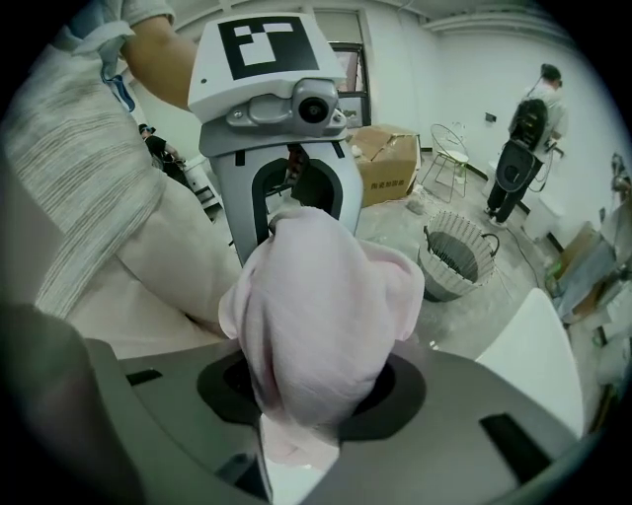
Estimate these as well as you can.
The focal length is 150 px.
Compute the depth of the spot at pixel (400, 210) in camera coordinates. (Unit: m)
1.323 meters
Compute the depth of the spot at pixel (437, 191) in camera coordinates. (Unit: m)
1.418 meters
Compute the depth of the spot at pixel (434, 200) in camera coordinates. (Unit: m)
1.332 meters
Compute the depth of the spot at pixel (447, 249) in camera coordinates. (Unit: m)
0.776 meters
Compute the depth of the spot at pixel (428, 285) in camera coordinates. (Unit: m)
0.683 meters
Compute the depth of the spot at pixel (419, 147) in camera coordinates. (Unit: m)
0.993 meters
